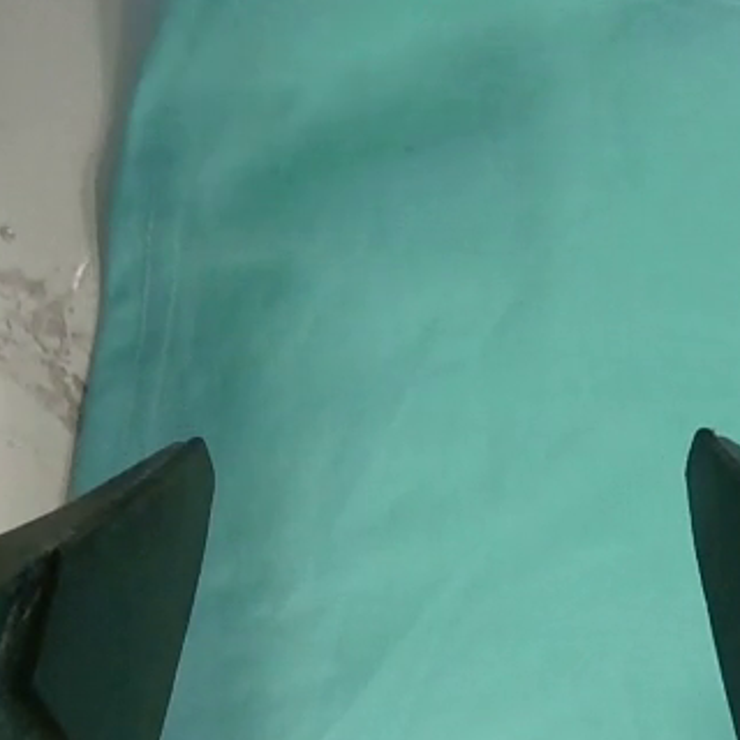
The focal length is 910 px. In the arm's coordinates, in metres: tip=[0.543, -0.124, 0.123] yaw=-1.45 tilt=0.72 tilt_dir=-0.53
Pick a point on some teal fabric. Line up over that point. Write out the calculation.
Teal fabric: at (516, 186)
Where the gripper would land: (267, 307)
Offset right in the picture: about 0.074 m
Offset up in the picture: about 0.025 m
Picture right, in the arm's axes = (cos(yaw), sin(yaw)) = (cos(-1.45), sin(-1.45)) = (0.121, -0.993)
Picture up, in the arm's axes = (-sin(yaw), cos(yaw)) = (0.993, 0.121)
Move = offset right * picture right + offset up * picture up = 0.074 * (0.121, -0.993) + 0.025 * (0.993, 0.121) = (0.034, -0.070) m
Goal = tip + move = (0.543, -0.124) + (0.034, -0.070) = (0.577, -0.194) m
Distance to move = sqrt(0.034^2 + (-0.070)^2) = 0.078 m
Lined up before the move (within 0.02 m)? 0.078 >= 0.02, so no
